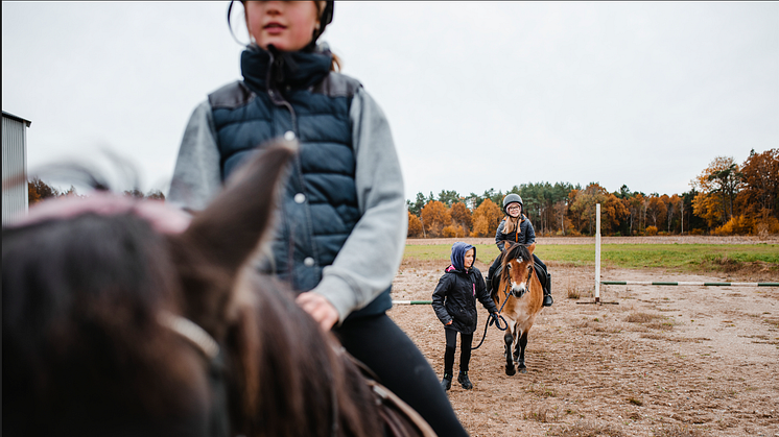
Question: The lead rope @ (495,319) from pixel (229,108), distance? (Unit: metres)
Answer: About 3.87 m.

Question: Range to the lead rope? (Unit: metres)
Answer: About 4.65 m.

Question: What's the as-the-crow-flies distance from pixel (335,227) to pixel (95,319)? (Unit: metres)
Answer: About 0.58 m.

